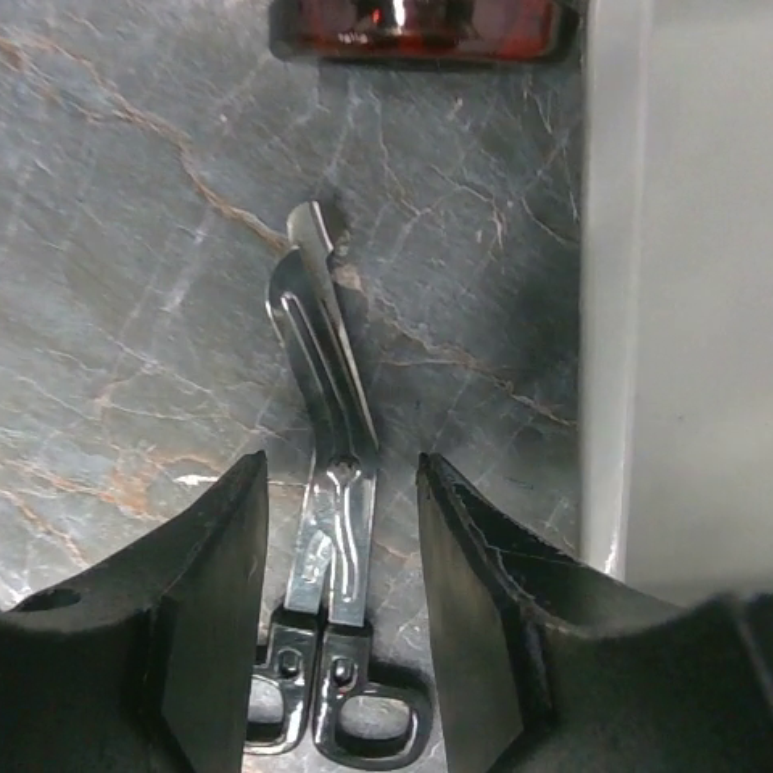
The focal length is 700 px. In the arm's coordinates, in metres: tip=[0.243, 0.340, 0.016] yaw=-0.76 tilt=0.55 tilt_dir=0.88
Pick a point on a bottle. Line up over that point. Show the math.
Bottle: at (435, 41)
Going straight down, the gripper lands at: (343, 455)
Gap right in the image ≈ 0.014 m
Gap up in the image ≈ 0.078 m
Image right, in the arm's axes = (cos(yaw), sin(yaw)) = (cos(-0.76), sin(-0.76)) = (0.725, -0.689)
Image up, in the arm's axes = (-sin(yaw), cos(yaw)) = (0.689, 0.725)
Move = gap right × image right + gap up × image up = 0.014 × (0.725, -0.689) + 0.078 × (0.689, 0.725) = (0.064, 0.047) m
Target = tip + move = (0.243, 0.340) + (0.064, 0.047) = (0.307, 0.387) m
Distance to move = √(0.064² + 0.047²) = 0.079 m
Already lined up (within 0.02 m)? 0.079 ≥ 0.02, so no
